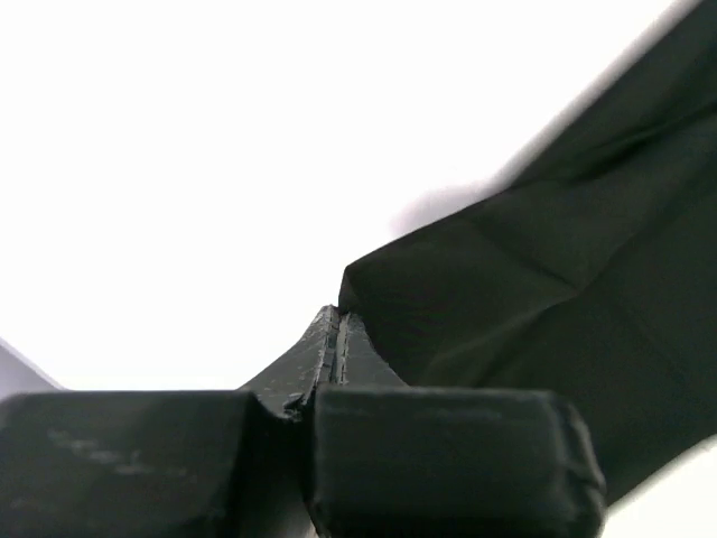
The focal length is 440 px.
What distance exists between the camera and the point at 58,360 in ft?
1.06

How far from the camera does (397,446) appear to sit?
0.03 m

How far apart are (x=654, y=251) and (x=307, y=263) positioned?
0.658ft

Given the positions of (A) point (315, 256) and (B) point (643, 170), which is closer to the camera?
(B) point (643, 170)

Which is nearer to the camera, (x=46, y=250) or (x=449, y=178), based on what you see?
(x=449, y=178)

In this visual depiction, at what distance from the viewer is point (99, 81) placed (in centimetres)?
26.6

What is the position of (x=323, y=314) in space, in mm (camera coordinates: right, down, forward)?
(-11, 13, 140)

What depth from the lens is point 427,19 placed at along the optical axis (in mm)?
234

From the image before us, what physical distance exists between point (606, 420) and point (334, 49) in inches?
10.74

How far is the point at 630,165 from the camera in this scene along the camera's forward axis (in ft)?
0.73

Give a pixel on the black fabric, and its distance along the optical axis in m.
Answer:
[560, 281], 0.231 m

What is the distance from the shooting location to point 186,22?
0.25 m

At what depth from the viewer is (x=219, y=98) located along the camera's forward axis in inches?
10.20

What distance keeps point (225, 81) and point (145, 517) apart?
26.8 cm

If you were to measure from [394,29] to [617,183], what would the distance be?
0.469 ft

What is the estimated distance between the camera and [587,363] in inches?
10.25

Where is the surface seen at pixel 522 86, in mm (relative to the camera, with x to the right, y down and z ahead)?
(88, -100, 234)
